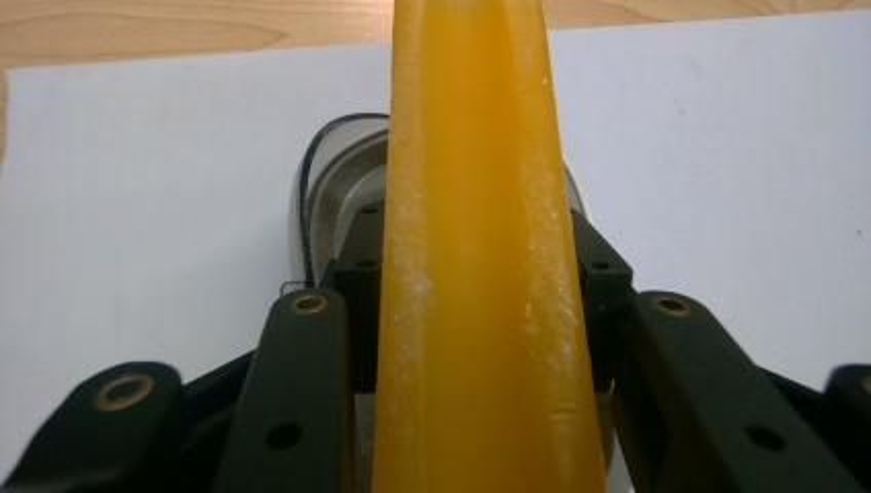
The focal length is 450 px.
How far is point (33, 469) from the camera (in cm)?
4.8
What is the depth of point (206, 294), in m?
0.156
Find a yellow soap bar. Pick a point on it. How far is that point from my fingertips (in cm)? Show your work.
Where the fingertips would meet: at (455, 227), depth ≈ 10.8 cm
Yellow soap bar: at (487, 426), depth ≈ 6.6 cm
Forward = object depth - fingertip depth = 6.6 - 10.8 = -4.2 cm
Right of the fingertips ≈ 0.3 cm
Down from the fingertips ≈ 3.1 cm
Distance = sqrt(forward^2 + right^2 + down^2) = sqrt((-4.2)^2 + 0.3^2 + 3.1^2) = 5.2 cm
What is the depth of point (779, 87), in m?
0.238
